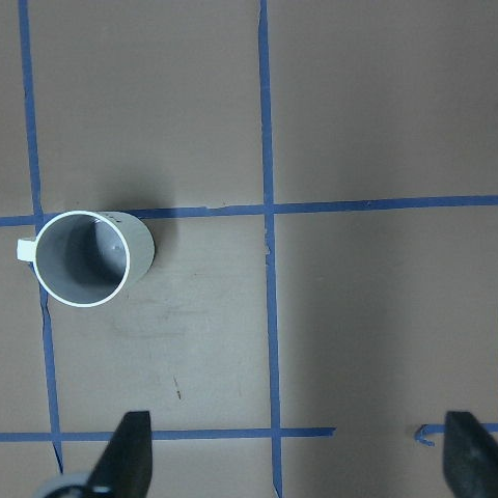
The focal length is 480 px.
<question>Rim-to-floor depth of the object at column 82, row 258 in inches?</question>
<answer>3.7</answer>
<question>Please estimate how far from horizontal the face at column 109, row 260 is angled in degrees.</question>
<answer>2</answer>
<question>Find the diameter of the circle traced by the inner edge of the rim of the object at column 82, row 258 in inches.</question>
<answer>3.2</answer>
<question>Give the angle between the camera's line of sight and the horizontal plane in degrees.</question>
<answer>83</answer>
